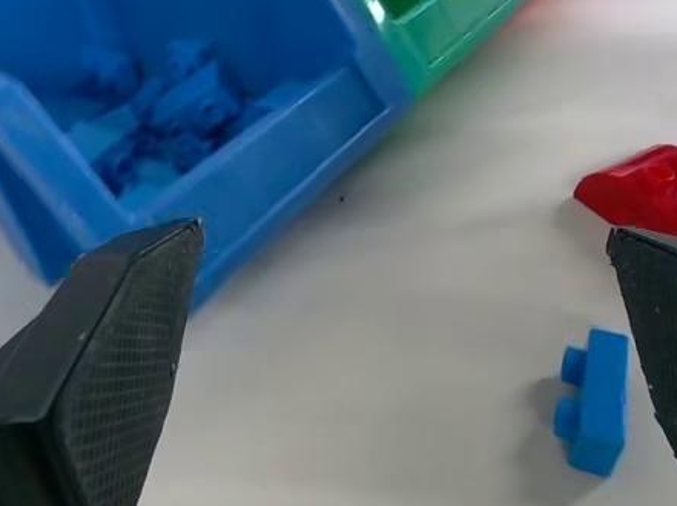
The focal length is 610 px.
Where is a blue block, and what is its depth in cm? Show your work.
Location: (593, 402)
Edges: (586, 473), (596, 329)
Size in the image = sqrt((596 - 586)^2 + (473 - 329)^2) = 144 px
Physical size: about 3.6 cm
Distance = focal length * physical size / size in the image = 610 * 3.6 / 144 = 15.2 cm
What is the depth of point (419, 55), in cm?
22.8
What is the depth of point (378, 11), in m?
0.215
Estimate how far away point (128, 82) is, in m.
0.271
